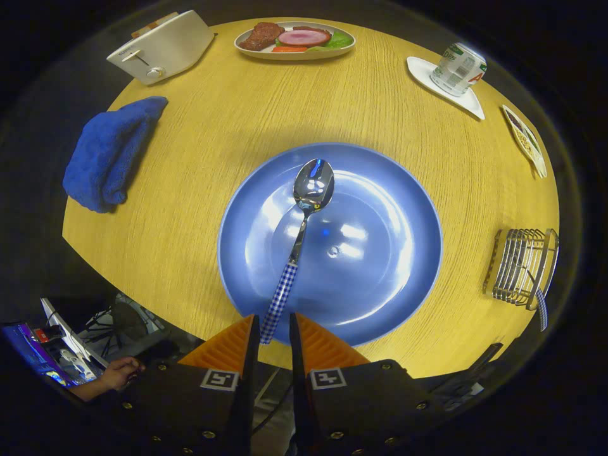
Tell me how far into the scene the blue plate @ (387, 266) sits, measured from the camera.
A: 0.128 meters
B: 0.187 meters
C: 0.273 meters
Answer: B
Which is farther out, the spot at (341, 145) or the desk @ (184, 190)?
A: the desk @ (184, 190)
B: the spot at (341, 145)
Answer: A
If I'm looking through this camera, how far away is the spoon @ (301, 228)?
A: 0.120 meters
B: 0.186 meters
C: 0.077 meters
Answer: B
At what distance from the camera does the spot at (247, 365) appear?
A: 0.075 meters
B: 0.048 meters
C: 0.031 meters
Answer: A
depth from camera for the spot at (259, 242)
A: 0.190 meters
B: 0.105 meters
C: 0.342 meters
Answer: A
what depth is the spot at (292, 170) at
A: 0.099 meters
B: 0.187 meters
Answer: B
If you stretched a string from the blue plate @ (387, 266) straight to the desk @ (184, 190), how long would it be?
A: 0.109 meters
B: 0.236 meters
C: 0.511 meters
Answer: B
